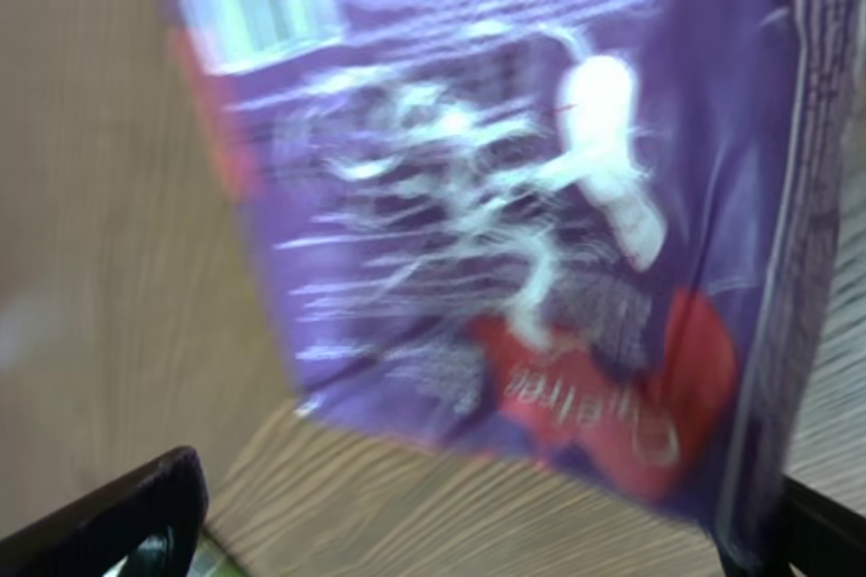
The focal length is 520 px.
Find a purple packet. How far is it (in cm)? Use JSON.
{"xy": [531, 175], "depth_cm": 14.7}
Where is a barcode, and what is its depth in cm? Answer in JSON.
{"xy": [250, 32], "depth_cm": 16.5}
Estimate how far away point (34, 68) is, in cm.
22.0
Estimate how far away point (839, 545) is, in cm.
6.4
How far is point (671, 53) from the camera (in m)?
0.119
